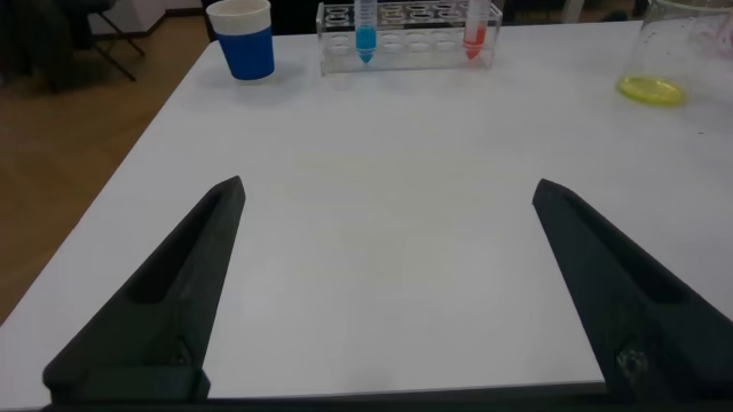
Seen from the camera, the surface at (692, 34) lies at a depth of three hundred seventy-two millimetres.
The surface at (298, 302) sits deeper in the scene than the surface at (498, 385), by forty-two millimetres.
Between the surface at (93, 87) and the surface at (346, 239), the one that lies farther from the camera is the surface at (93, 87).
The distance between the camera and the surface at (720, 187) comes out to three hundred twenty-three millimetres.
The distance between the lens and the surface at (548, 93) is four hundred fifty-seven millimetres.
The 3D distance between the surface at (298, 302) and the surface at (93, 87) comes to two thousand four hundred ninety-six millimetres.
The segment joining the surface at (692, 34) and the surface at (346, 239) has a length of four hundred ten millimetres.
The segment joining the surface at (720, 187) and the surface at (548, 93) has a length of two hundred one millimetres.
